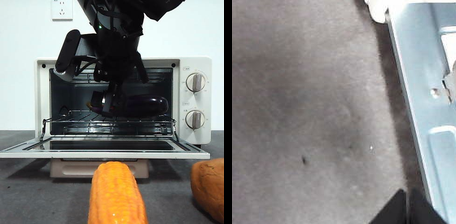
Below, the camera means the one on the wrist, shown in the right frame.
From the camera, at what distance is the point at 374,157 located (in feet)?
0.76

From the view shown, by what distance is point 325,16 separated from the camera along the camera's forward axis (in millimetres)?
255

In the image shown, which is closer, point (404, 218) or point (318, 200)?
point (404, 218)

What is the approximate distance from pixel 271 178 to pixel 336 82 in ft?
0.23

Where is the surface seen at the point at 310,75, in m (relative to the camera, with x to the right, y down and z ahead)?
(-0.021, -0.023, 0.241)

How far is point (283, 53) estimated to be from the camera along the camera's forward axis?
0.794ft

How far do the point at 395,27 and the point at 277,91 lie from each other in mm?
81

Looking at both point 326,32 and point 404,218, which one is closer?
point 404,218

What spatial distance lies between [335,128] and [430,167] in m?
0.07

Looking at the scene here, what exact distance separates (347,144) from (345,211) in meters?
0.04

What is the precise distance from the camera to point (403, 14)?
0.22m

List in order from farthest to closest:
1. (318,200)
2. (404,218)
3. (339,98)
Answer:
(339,98) → (318,200) → (404,218)

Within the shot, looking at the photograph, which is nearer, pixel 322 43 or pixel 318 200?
pixel 318 200

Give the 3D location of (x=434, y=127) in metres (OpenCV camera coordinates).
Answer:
(0.050, 0.009, 0.200)

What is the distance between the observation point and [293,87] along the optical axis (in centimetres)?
23.7

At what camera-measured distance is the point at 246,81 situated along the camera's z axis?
233mm

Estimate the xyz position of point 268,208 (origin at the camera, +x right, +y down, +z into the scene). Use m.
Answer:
(-0.041, 0.053, 0.215)

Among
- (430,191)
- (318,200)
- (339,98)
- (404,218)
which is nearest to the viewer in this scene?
(404,218)

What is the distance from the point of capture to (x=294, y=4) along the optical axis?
0.831ft

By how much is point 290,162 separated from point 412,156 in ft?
0.25

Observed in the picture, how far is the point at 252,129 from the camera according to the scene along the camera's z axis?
22.5cm

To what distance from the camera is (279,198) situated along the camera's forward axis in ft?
0.71

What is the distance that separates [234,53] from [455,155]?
0.471 ft
